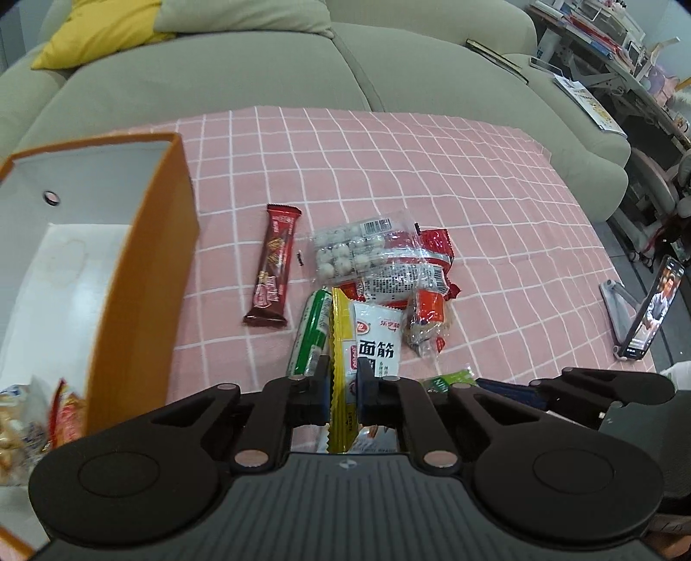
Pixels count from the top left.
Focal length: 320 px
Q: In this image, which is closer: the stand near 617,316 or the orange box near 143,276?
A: orange box
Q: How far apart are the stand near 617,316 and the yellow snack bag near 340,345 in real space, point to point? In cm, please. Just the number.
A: 46.5
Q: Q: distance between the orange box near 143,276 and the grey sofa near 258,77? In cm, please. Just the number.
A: 47.0
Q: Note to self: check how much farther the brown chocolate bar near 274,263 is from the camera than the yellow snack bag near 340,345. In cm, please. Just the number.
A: 15.4
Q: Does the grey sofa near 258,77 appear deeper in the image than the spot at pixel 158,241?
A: yes
